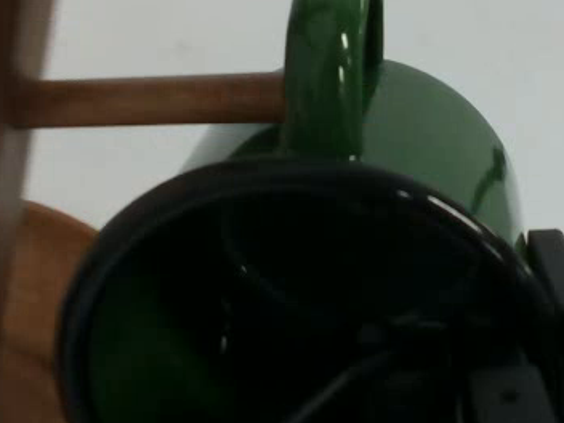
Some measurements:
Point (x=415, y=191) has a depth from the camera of 0.142 meters.
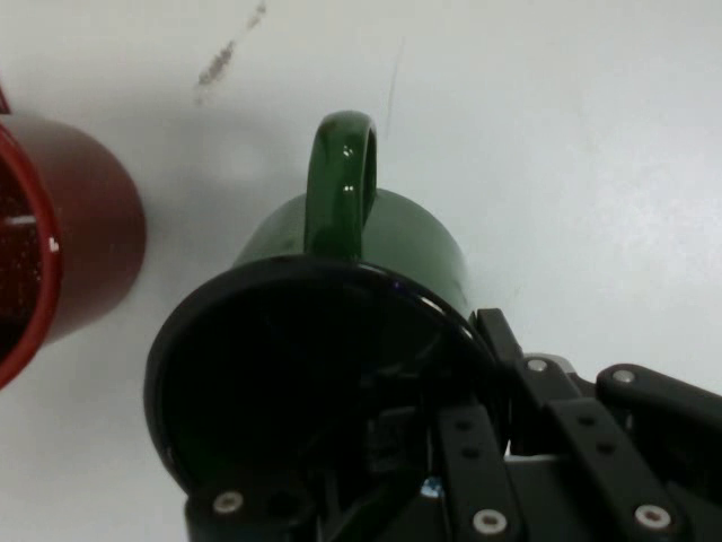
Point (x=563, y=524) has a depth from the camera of 0.100 meters.
